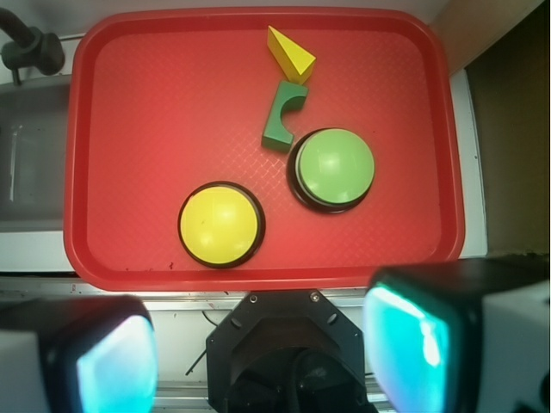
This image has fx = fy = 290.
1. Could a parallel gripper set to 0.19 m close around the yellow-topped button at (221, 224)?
yes
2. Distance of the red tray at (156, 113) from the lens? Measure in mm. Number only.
303
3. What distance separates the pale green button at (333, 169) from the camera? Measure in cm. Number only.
26.7
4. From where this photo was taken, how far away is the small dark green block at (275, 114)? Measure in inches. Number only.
10.7
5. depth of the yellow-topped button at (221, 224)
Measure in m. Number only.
0.257
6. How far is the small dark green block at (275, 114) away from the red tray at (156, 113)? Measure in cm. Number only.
13.2
